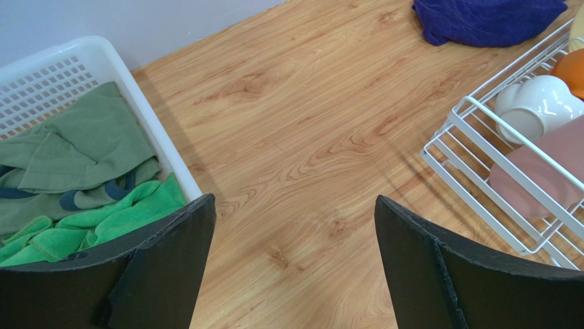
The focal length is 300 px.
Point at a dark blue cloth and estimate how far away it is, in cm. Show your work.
Position in the image: (479, 23)
Edge pixels: (421, 23), (550, 23)
Apparent size = 550 - 421 = 129 px
Actual size ≈ 23.0 cm
Distance from the camera = focal length * actual size / apparent size = 300 * 23.0 / 129 = 53.5 cm
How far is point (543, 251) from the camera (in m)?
0.381
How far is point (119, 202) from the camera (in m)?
0.359
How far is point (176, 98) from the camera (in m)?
0.495
